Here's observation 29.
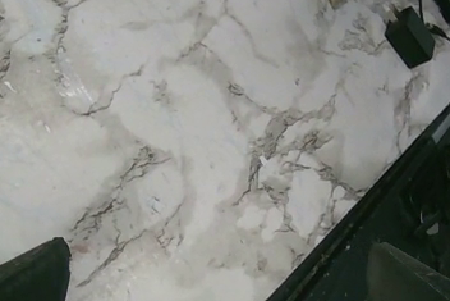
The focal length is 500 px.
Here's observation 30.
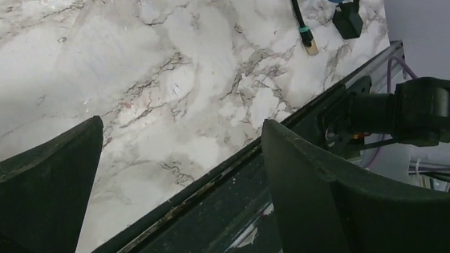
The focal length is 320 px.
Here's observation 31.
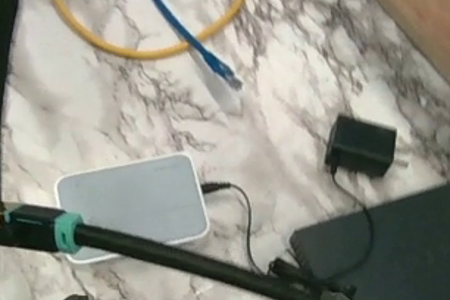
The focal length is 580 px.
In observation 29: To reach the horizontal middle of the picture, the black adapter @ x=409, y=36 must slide left.
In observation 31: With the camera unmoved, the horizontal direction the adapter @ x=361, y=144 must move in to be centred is left.
